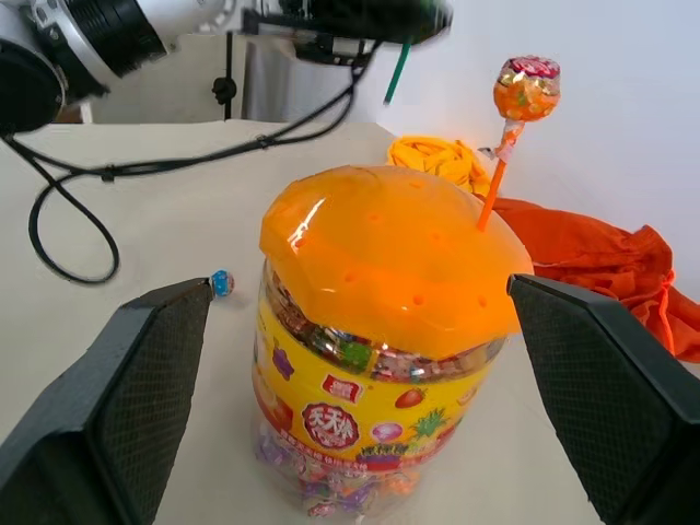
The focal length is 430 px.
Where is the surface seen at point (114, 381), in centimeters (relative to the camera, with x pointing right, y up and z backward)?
(-3.2, -1.7, -6.1)

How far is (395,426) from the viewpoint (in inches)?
8.71

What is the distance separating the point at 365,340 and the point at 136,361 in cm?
13.9

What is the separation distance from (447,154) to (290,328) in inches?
25.95

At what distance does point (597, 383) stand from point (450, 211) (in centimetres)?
15.0

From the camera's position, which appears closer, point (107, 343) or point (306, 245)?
point (107, 343)

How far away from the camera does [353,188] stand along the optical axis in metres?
0.22

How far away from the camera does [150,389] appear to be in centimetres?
6.9

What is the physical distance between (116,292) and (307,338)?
27.4 centimetres

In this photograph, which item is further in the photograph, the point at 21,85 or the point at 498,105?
the point at 21,85

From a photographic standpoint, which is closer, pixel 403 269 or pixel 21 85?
pixel 403 269

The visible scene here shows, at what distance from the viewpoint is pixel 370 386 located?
0.20 meters

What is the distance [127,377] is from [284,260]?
138 millimetres

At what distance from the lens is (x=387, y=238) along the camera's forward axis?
0.639ft

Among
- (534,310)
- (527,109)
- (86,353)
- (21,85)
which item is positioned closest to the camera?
(86,353)

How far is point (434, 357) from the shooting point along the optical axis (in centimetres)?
18.7

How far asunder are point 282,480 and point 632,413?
27.3 cm

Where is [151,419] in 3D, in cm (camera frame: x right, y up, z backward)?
(-3.1, -2.6, -6.9)

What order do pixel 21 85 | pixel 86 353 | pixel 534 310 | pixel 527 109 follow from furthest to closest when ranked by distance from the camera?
pixel 21 85 → pixel 527 109 → pixel 534 310 → pixel 86 353

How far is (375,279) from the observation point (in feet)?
0.60

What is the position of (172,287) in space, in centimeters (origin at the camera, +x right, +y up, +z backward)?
(-3.5, -0.6, -8.9)

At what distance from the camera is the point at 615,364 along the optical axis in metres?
0.07

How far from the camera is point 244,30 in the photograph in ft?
0.77
